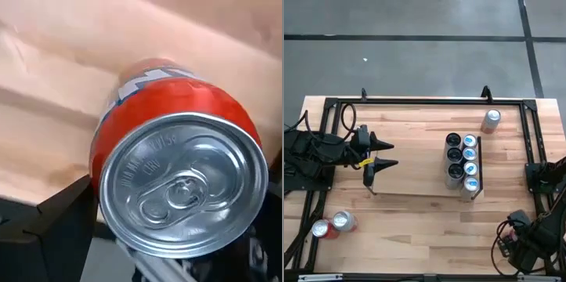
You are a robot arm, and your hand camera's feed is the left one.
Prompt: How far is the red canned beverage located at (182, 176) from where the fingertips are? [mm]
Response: roughly 27 millimetres

